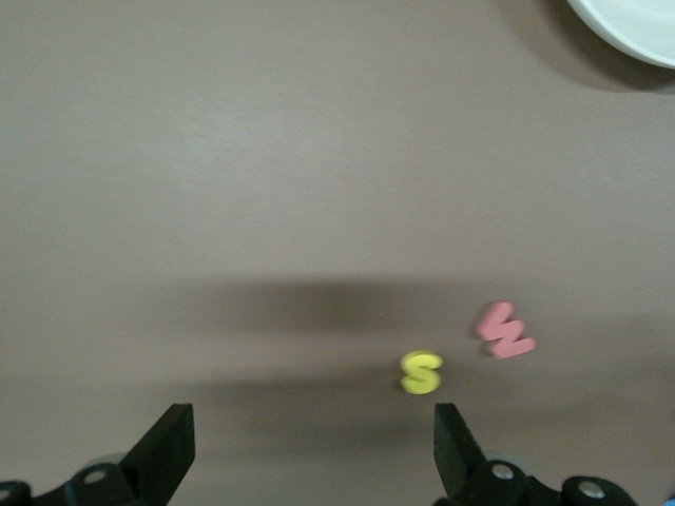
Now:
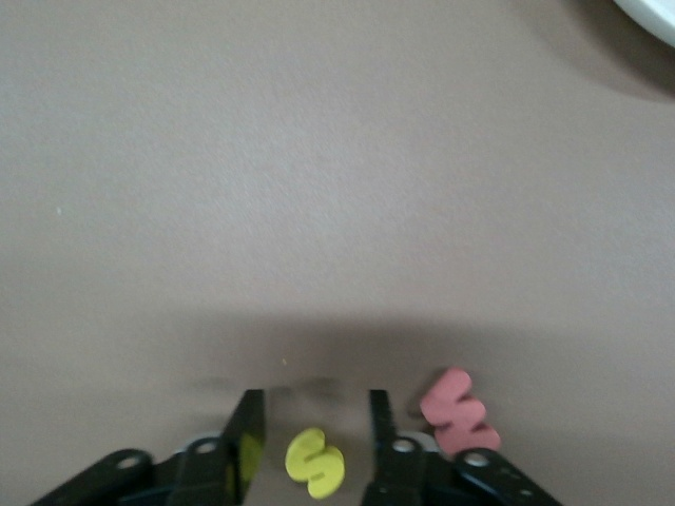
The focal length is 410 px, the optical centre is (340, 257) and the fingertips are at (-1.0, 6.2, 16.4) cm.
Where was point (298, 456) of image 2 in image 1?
[406, 368]
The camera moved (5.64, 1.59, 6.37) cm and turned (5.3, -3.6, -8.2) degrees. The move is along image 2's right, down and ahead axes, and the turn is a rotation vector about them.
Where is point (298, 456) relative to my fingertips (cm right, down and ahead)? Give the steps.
In image 1: (406, 368)
Lens distortion: small
With the camera's turn undone = (406, 368) rotated by (-5.3, 3.6, 8.2) degrees = (415, 422)
Disparity in x = 415 − 298 = 117 px
Pixels from centre = 415 − 340 = 75 px
Depth = (focal length × move right − pixels from centre × move ahead) ÷ disparity = (410 × 5.64 − 75 × 6.37) ÷ 117 = (2312.4 − 477.75) ÷ 117 = 1834.65 ÷ 117 = 15.7 cm
Right of the camera = (x − centre x) × depth ÷ focal length = (298 − 340) × 15.7 ÷ 410 = -1.6 cm
Down from the camera = (y − centre y) × depth ÷ focal length = (456 − 257) × 15.7 ÷ 410 = 7.6 cm
Offset = (right, down, depth) − fingertips = (-1.6, 7.6, 15.7) − (-1.0, 6.2, 16.4) = (-0.6, 1.4, -0.7) cm
Is that point where the fingertips would close? maybe
